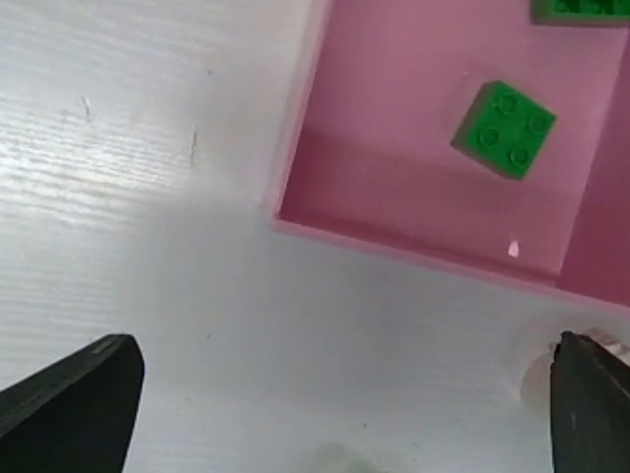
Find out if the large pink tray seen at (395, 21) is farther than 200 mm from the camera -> Yes
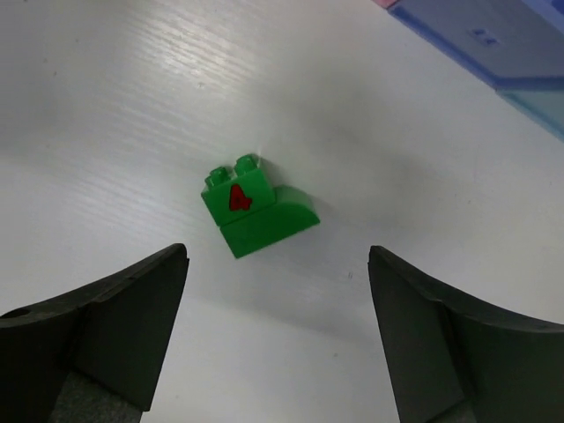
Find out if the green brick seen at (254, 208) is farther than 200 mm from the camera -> No
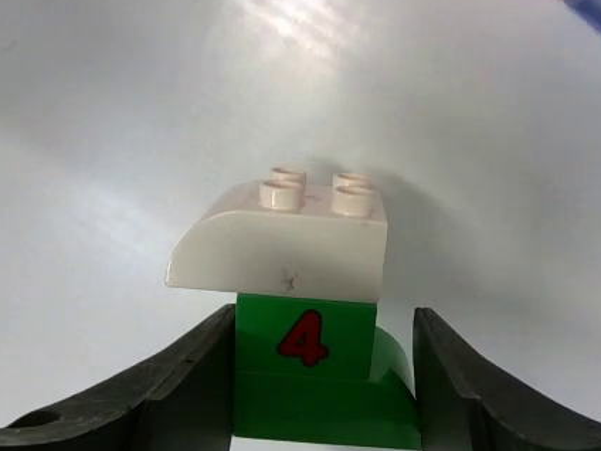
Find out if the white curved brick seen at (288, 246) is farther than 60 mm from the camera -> Yes
